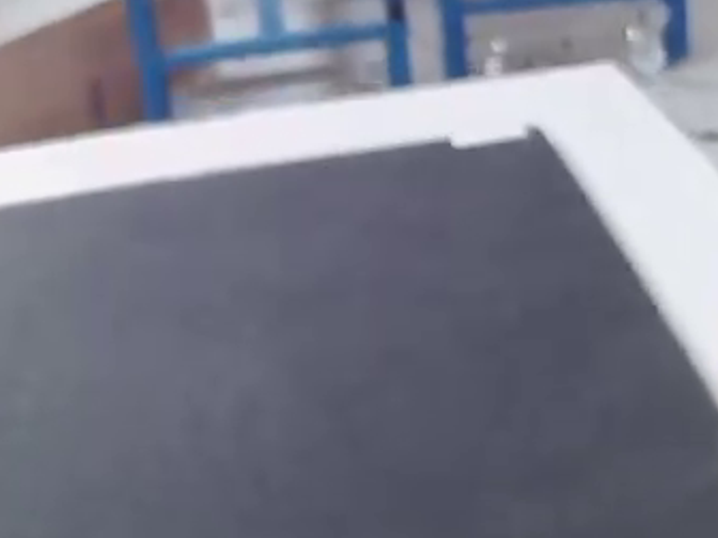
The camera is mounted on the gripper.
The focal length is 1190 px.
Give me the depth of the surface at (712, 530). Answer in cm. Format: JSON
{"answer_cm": 53.3}
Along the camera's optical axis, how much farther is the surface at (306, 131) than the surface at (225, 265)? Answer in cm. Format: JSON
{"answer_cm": 23.9}
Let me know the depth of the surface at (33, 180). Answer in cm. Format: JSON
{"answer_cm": 104.6}
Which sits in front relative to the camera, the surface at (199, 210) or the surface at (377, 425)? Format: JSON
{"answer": "surface at (377, 425)"}
